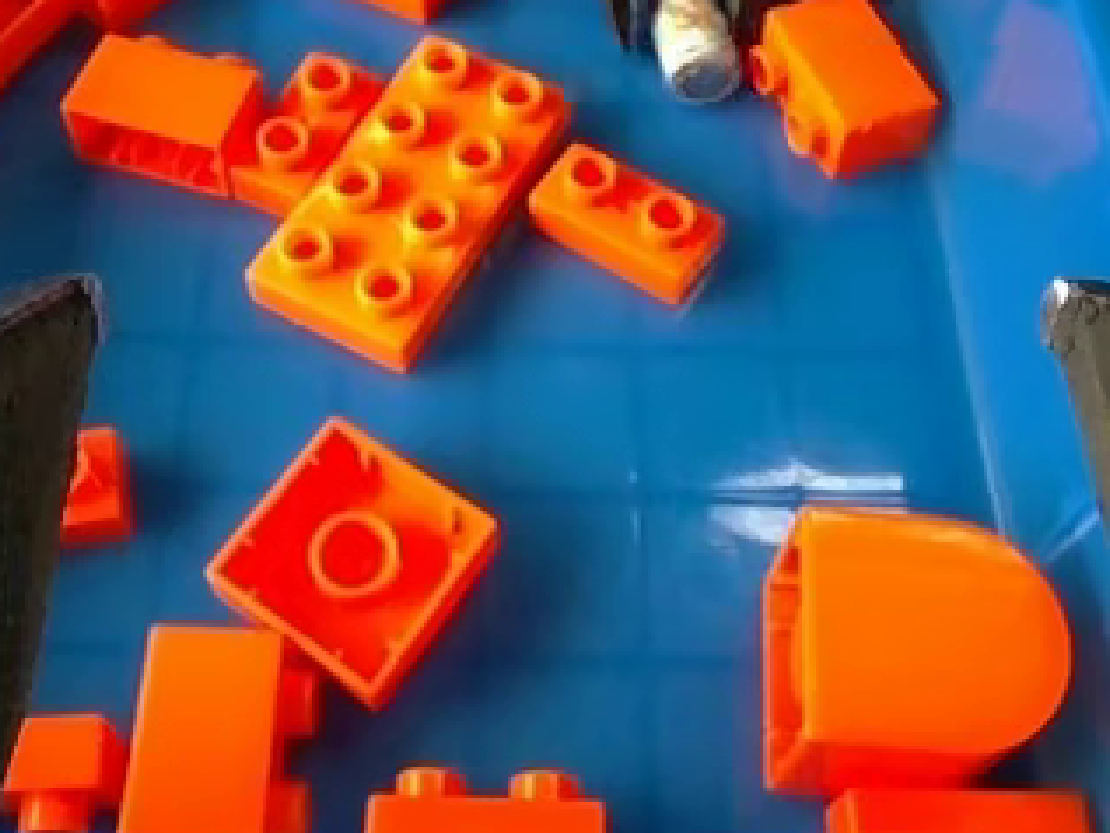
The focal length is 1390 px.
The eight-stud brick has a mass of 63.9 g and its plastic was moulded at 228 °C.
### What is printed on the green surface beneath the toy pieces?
The surface is blue, with no print visible.

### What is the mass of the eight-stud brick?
The eight-stud brick has a mass of 63.9 g.

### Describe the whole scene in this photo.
Orange plastic building bricks of various shapes are scattered over a shiny blue surface. Some lie with their studs facing up, while others are tipped over or on their sides. Dark gripper fingers show at the left and right edges.

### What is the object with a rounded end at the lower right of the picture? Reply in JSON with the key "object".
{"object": "toy building brick"}

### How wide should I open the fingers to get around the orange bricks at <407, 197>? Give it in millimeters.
29

